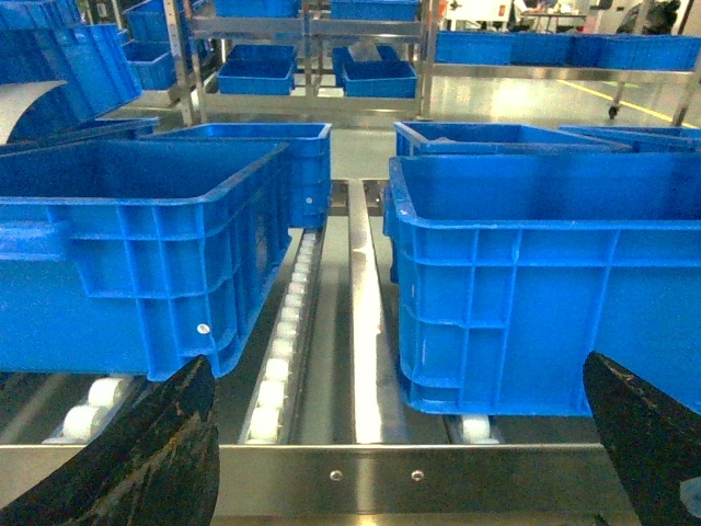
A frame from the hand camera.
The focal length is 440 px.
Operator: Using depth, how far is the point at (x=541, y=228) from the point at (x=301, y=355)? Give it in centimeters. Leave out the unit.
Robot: 27.5
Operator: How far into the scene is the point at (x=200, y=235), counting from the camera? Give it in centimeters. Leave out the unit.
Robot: 33.4
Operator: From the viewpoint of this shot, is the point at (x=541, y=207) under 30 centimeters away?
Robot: Nope.
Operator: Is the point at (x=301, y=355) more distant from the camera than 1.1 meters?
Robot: Nope.
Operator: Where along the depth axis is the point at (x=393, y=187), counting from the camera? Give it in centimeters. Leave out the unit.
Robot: 39.8
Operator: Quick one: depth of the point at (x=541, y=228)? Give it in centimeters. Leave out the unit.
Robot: 28.5
